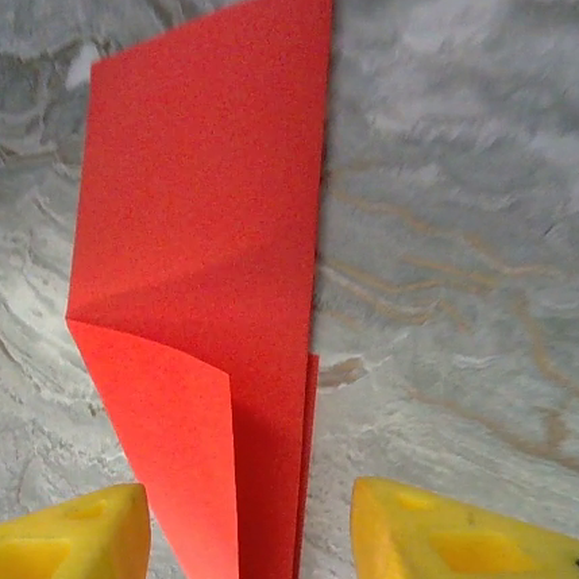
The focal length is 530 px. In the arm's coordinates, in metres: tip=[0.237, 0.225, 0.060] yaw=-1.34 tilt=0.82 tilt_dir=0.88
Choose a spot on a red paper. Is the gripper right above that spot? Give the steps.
Red paper: at (190, 313)
Spot straight below the gripper: (348, 475)
Error right in the image ~ -0.046 m
Error up in the image ~ 0.045 m
Image right, in the arm's axes = (cos(yaw), sin(yaw)) = (cos(-1.34), sin(-1.34)) = (0.229, -0.973)
Image up, in the arm's axes = (-sin(yaw), cos(yaw)) = (0.973, 0.229)
Move = error right * image right + error up * image up = -0.046 * (0.229, -0.973) + 0.045 * (0.973, 0.229) = (0.033, 0.055) m
Goal = tip + move = (0.237, 0.225) + (0.033, 0.055) = (0.270, 0.280) m
Distance to move = sqrt(0.033**2 + 0.055**2) = 0.064 m
Lined up (within 0.02 m)? 0.064 >= 0.02, so no
